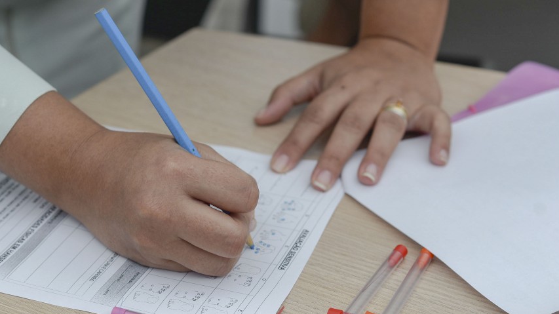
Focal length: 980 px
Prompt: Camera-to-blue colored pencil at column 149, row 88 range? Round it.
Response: That's 58 cm.

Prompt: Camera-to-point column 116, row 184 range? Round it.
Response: That's 59 cm.

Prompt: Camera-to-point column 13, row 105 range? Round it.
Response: That's 63 cm.

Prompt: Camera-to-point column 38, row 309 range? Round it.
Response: That's 55 cm.

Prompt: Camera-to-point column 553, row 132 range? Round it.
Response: That's 67 cm.

